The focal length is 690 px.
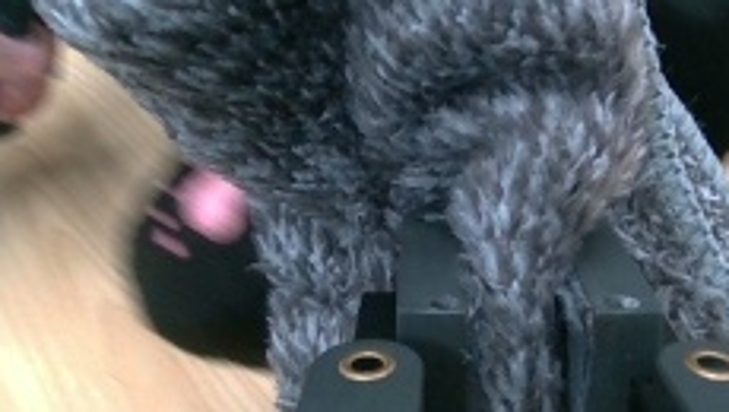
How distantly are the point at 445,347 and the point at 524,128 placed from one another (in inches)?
1.12

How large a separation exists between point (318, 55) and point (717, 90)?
0.10 m

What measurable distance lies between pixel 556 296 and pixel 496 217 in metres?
0.01

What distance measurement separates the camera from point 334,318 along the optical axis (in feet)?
0.34

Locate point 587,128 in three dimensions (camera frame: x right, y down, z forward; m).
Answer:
(0.028, -0.010, 0.083)

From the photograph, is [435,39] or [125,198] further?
[125,198]

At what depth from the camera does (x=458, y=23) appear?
8.2cm

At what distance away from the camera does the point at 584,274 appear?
8.0 cm

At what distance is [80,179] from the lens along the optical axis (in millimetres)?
345

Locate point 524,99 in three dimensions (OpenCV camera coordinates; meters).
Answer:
(0.020, -0.013, 0.084)

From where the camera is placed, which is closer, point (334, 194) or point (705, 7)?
point (334, 194)

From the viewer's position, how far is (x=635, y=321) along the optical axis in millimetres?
72

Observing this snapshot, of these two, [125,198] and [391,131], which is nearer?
[391,131]

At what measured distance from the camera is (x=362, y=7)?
8.7 cm

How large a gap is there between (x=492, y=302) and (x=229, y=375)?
189mm

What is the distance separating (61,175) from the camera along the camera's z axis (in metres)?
0.35

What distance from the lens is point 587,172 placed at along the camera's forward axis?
0.270ft
